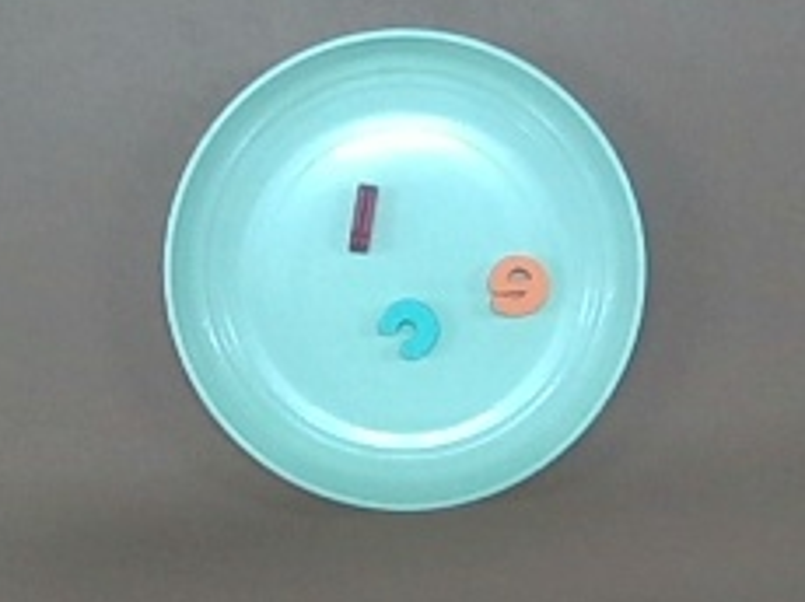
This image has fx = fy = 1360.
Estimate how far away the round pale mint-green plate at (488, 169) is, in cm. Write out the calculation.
Physical size ≈ 19.8 cm
Edge pixels: (235, 100), (574, 439)
Size in pixels = √((574 − 235)² + (439 − 100)²) = 479 px
Distance from the camera = focal length × physical size / size in pixels = 1360 × 19.8 / 479 = 56.2 cm
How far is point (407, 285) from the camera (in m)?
0.58
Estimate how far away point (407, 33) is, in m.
0.54
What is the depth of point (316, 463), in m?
0.58
